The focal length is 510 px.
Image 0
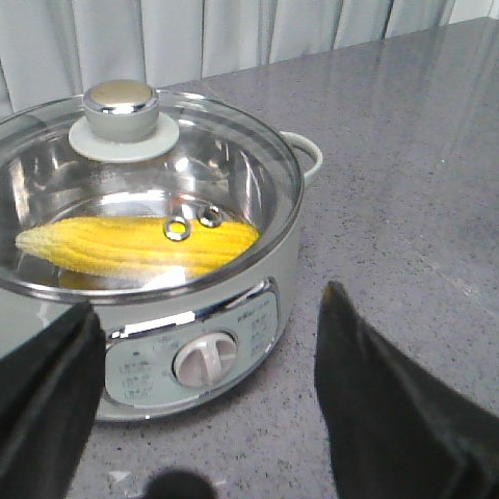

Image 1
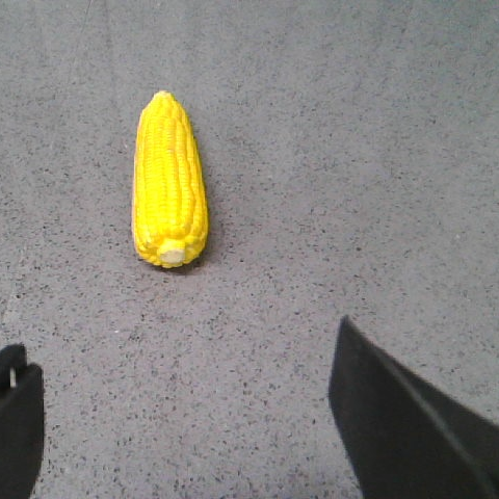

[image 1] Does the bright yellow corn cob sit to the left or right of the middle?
Left
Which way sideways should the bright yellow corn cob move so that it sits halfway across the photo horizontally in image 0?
Right
